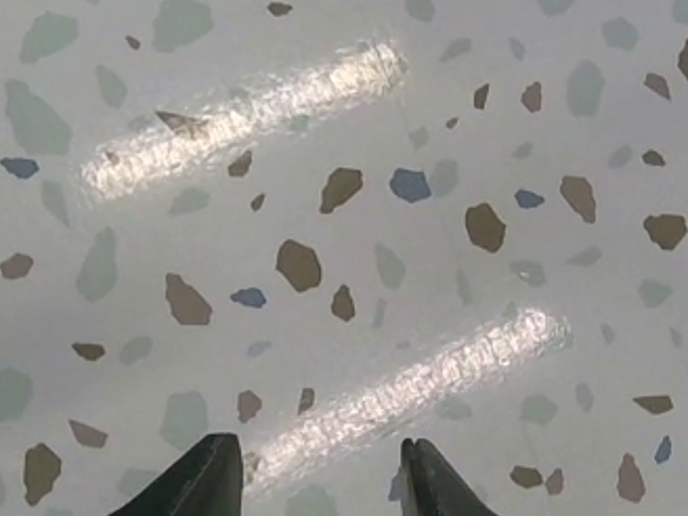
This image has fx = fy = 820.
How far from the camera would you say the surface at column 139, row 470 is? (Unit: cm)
27.5cm
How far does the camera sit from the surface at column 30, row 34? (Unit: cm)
26.5cm
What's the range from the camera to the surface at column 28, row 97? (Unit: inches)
10.4in
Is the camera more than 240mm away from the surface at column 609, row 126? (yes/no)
Yes
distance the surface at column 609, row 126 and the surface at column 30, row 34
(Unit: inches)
8.2in
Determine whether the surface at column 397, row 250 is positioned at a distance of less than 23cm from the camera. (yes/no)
No
